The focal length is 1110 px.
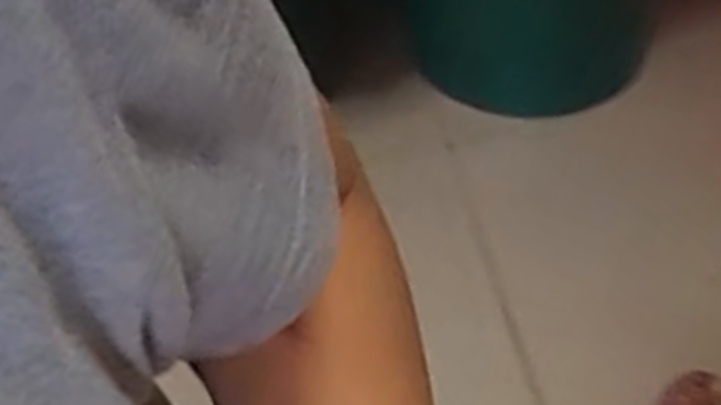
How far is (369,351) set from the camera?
34.4 centimetres

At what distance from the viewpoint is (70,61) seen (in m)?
0.193

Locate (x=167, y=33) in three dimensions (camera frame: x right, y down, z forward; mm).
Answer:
(-38, -33, 217)

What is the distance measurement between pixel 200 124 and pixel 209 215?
0.82 inches

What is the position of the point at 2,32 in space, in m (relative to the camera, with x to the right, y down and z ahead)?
(-0.058, -0.028, 0.179)

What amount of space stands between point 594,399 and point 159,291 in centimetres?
110.1

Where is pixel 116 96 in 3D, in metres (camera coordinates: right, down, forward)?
(-0.046, -0.020, 0.206)

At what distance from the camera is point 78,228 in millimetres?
207

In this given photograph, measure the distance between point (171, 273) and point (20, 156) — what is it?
0.048 m

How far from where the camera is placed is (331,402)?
342mm

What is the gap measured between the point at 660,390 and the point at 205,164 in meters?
1.138

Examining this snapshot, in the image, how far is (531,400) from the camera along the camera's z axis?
50.01 inches

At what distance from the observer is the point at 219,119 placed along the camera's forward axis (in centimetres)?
24.3

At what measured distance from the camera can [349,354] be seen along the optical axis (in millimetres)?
341

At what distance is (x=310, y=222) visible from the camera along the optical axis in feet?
0.982

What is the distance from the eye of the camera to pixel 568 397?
4.160 feet
